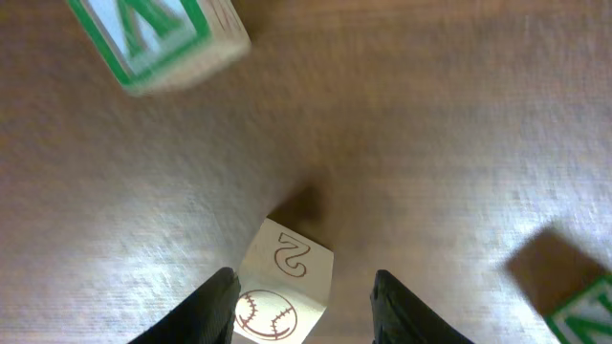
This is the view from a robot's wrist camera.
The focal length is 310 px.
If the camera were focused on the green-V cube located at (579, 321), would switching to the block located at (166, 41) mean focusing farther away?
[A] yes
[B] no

[B] no

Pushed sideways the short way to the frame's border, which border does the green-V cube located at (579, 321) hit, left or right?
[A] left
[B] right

[B] right

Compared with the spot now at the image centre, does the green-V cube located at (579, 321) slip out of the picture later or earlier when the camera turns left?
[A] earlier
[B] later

[A] earlier

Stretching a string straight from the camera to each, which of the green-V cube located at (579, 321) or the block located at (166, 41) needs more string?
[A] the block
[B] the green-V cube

[B] the green-V cube

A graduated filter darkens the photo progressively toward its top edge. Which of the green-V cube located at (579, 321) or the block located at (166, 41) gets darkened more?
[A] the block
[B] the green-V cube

[A] the block

